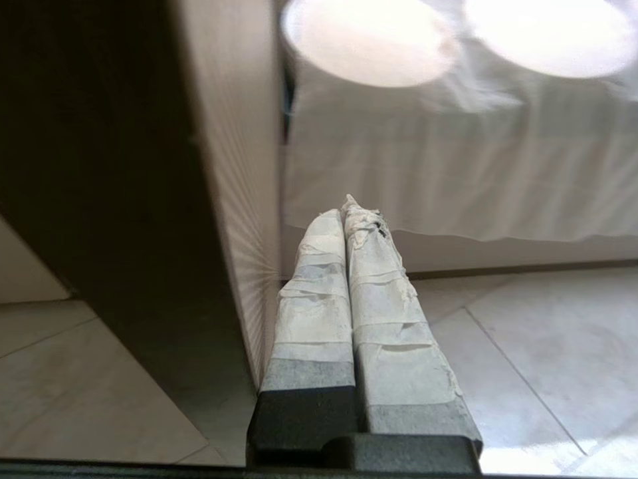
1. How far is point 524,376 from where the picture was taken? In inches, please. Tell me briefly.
Along the camera's viewing axis, point 524,376 is 33.9 in out.
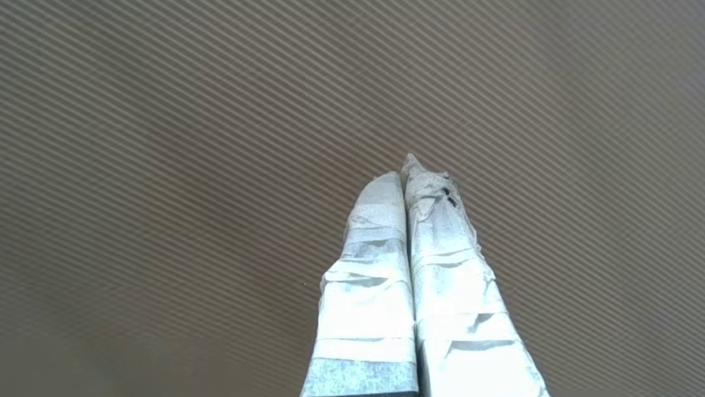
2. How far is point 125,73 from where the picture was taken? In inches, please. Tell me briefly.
Along the camera's viewing axis, point 125,73 is 7.2 in out.
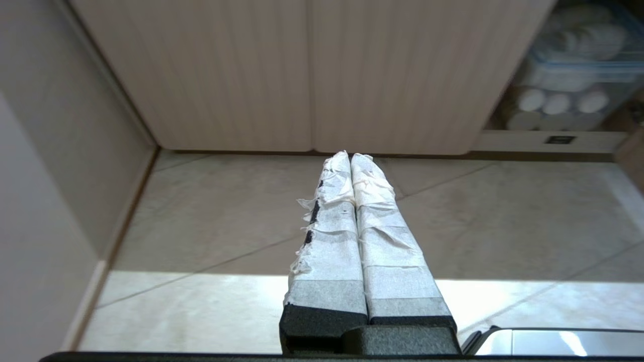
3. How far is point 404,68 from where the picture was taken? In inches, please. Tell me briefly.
Along the camera's viewing axis, point 404,68 is 27.0 in out.
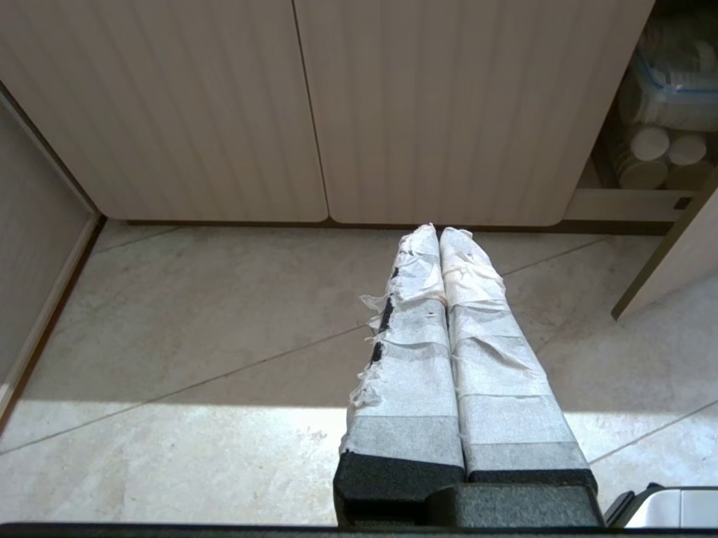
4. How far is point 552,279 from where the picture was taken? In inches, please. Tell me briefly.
Along the camera's viewing axis, point 552,279 is 34.8 in out.
